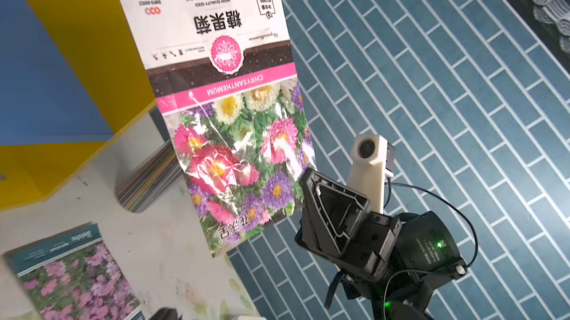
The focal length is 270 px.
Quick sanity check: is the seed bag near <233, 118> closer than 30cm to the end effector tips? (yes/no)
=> Yes
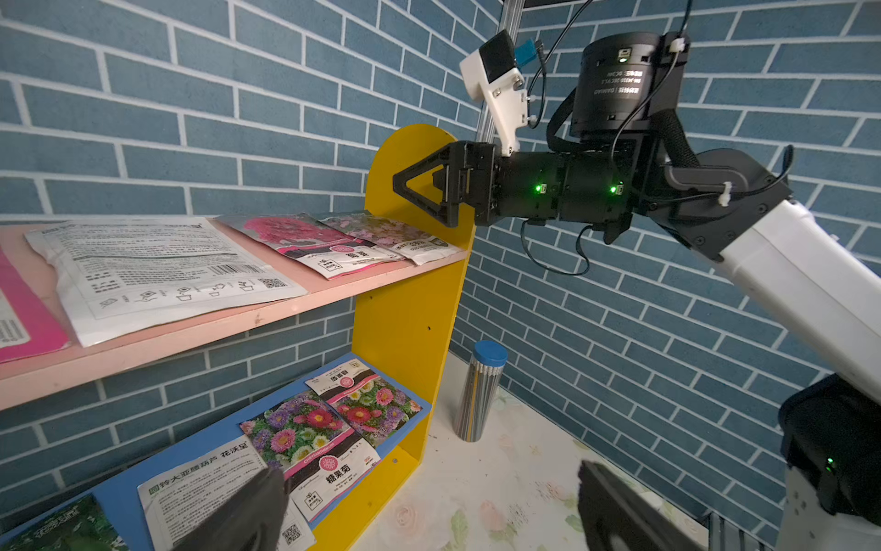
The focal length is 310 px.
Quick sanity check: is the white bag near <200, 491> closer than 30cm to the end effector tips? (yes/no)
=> No
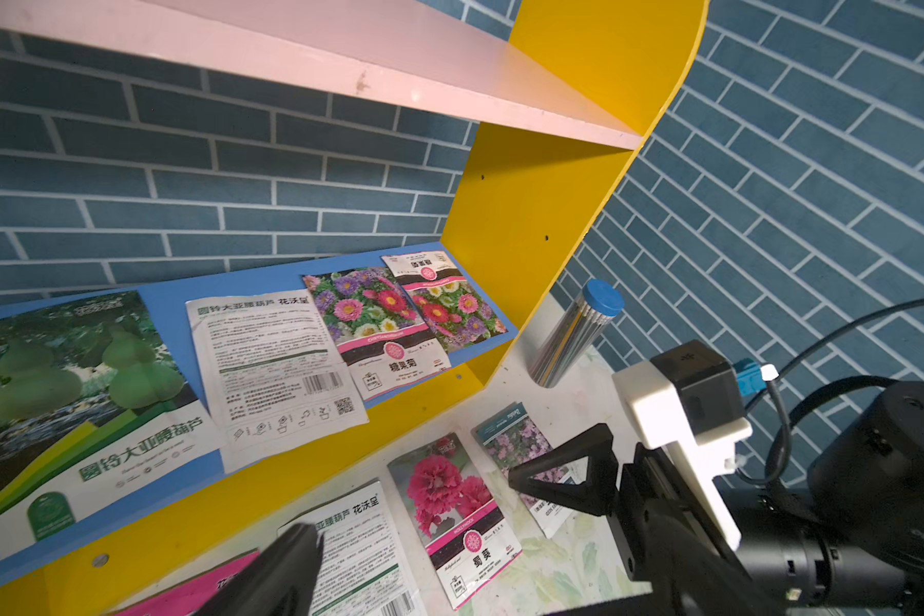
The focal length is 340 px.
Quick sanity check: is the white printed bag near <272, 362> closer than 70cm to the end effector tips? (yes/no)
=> Yes
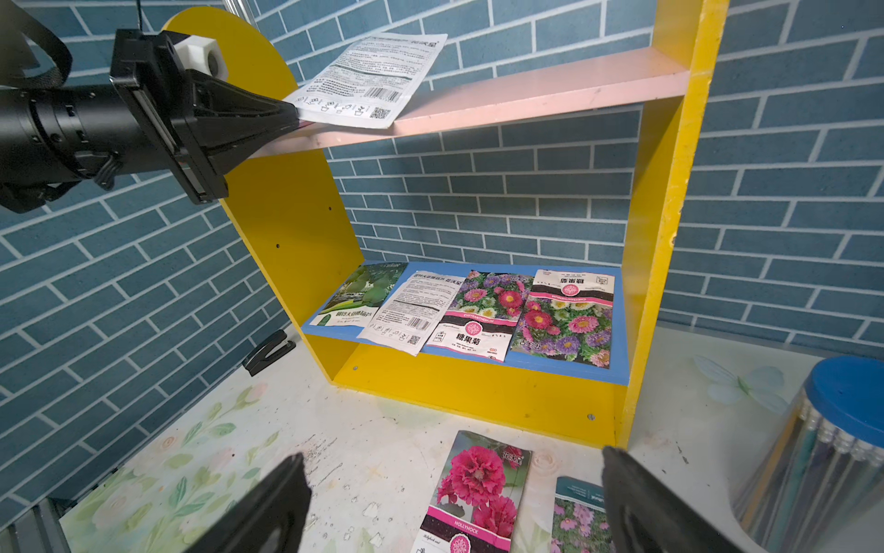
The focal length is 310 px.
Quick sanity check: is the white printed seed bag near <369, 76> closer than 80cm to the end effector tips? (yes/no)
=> Yes
